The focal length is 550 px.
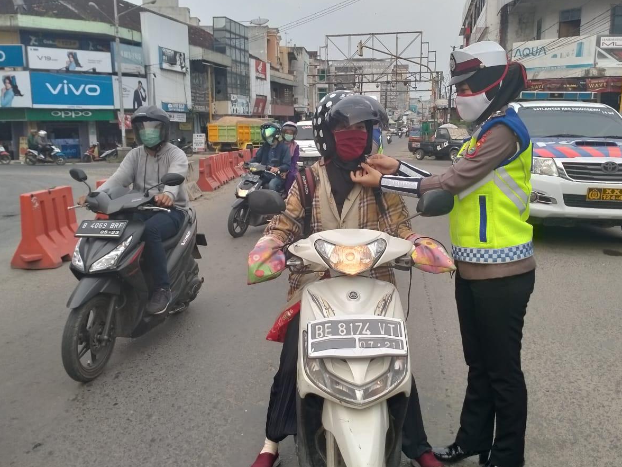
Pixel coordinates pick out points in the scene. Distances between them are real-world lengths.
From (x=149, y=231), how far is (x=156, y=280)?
0.40 m

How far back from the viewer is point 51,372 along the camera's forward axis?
3.95m

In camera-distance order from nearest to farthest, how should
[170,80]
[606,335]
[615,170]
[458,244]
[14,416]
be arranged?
1. [458,244]
2. [14,416]
3. [606,335]
4. [615,170]
5. [170,80]

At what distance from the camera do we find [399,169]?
8.48 feet

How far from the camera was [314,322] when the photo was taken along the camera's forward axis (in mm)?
2071

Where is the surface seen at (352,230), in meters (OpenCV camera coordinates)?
(0.18, -0.01, 2.35)

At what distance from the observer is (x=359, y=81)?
29.9 metres

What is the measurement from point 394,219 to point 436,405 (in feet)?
4.48

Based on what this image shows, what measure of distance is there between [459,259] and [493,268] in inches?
6.8

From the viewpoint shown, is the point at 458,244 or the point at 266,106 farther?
the point at 266,106

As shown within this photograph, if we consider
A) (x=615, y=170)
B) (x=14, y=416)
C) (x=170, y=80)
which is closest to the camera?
(x=14, y=416)

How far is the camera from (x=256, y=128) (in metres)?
37.9

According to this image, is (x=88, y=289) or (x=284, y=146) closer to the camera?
(x=88, y=289)

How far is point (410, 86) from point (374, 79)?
3.48 metres

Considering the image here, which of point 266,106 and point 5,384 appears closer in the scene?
point 5,384

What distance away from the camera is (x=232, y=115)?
46.9 metres

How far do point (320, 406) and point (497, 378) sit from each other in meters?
0.86

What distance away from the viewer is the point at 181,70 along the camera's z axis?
130 feet

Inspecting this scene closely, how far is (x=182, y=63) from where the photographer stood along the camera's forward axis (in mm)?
39602

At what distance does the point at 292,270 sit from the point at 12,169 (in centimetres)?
2377

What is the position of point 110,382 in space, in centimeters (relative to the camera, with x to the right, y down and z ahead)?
(-137, 102, 381)

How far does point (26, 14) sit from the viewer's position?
30.1m

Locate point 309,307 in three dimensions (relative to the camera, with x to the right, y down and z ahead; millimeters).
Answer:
(-5, 299, 2238)
